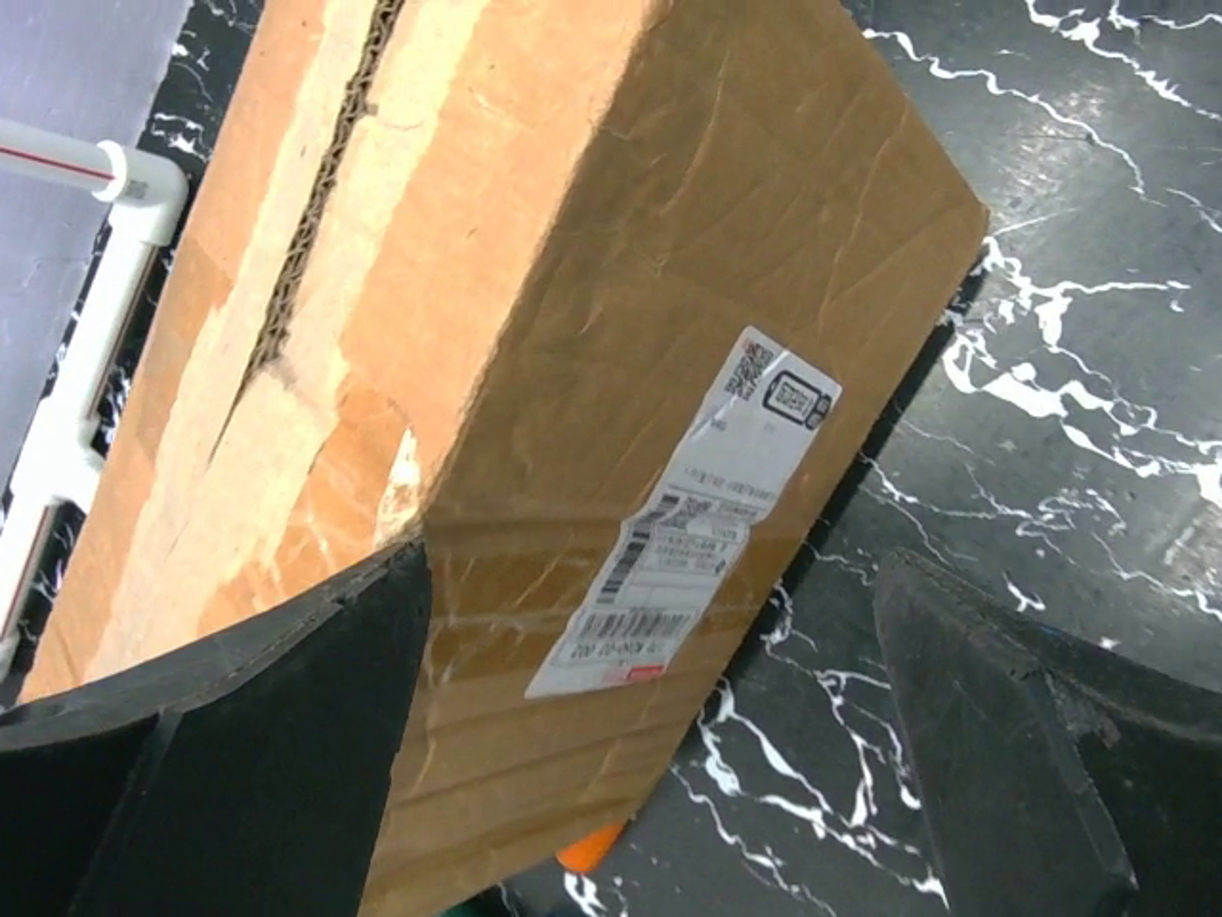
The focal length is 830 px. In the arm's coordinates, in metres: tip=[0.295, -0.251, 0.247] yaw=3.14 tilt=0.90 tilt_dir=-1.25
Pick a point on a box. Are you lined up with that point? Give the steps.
Box: at (585, 234)
Going straight down, the gripper lands at: (833, 496)
Error right in the image ≈ -0.016 m
Error up in the image ≈ 0.062 m
Image right, in the arm's axes = (cos(yaw), sin(yaw)) = (cos(3.14), sin(3.14)) = (-1.000, 0.002)
Image up, in the arm's axes = (-sin(yaw), cos(yaw)) = (-0.002, -1.000)
Move = error right × image right + error up × image up = -0.016 × (-1.000, 0.002) + 0.062 × (-0.002, -1.000) = (0.016, -0.062) m
New position = tip + move = (0.295, -0.251) + (0.016, -0.062) = (0.311, -0.313) m
Length of the move = √(0.016² + (-0.062)²) = 0.064 m
Lined up (within 0.02 m)? 0.064 ≥ 0.02, so no
